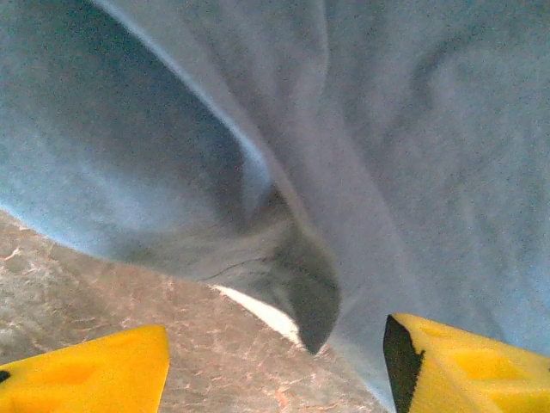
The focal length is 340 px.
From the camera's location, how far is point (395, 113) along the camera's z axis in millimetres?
131

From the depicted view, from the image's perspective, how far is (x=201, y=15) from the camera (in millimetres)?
115

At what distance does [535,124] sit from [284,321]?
13.5cm

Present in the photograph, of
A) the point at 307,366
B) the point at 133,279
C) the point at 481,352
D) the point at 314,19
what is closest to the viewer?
the point at 481,352

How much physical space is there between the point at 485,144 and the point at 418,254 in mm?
54

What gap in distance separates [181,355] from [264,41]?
0.450 ft

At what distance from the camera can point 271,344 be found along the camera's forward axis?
0.157 meters

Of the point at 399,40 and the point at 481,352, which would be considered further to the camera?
the point at 399,40

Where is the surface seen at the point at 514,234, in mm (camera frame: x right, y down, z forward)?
(111, 12, 152)

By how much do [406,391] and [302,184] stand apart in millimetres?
80

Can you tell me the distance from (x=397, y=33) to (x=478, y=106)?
0.045m

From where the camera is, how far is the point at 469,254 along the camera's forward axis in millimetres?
153

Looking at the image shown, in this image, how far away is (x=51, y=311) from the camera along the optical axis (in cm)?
14.2

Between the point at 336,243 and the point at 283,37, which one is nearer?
the point at 283,37

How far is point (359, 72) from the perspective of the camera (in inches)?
4.95

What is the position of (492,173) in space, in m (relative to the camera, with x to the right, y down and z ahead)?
(0.094, -0.014, 0.142)

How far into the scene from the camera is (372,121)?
0.431 ft

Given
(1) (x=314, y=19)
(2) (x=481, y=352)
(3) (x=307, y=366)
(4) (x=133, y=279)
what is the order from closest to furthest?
(2) (x=481, y=352) < (1) (x=314, y=19) < (4) (x=133, y=279) < (3) (x=307, y=366)

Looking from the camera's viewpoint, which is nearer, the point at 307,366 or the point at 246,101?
the point at 246,101

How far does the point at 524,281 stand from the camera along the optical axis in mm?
160

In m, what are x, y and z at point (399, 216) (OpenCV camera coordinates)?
(0.055, 0.004, 0.144)

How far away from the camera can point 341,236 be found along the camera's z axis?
14.4cm

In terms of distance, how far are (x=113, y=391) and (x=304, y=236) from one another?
87 mm
